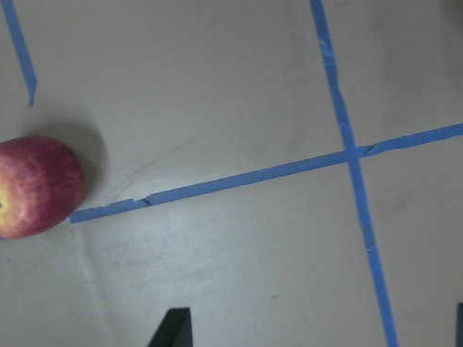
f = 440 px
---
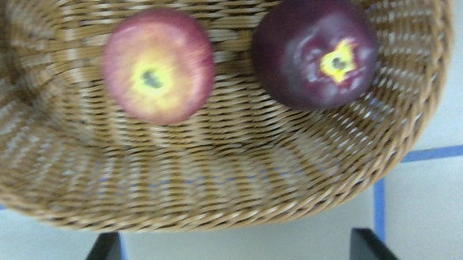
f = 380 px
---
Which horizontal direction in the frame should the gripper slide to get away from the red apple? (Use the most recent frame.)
right

